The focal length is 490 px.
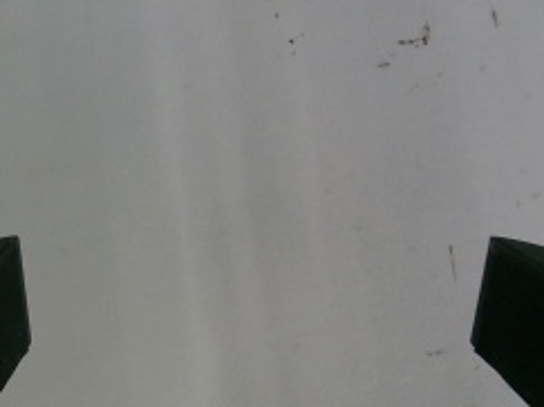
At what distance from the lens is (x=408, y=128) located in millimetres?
221

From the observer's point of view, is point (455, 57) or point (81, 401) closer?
point (81, 401)

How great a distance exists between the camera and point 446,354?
21.6 centimetres

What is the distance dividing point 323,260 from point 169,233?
0.223ft

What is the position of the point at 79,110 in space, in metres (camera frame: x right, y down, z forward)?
(-0.086, -0.042, 0.209)

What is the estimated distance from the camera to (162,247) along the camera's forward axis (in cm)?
20.9

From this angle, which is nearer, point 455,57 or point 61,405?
point 61,405

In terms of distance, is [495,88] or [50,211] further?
[495,88]

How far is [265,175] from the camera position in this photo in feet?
0.704

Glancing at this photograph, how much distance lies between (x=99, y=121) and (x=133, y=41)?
0.039 metres

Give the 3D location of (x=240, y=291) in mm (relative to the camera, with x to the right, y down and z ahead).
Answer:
(-14, 39, 210)

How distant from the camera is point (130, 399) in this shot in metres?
0.203

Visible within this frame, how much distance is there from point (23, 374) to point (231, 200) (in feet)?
0.397

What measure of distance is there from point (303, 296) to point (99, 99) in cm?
12.5

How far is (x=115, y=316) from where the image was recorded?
0.205 m

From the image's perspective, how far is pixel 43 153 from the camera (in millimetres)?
207

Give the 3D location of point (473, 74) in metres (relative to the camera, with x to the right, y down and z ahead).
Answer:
(0.085, -0.055, 0.225)

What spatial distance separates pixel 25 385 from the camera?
0.652 ft

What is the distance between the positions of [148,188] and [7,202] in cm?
6.4

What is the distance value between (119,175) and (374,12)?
0.434 ft

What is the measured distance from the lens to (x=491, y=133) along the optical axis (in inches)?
8.83
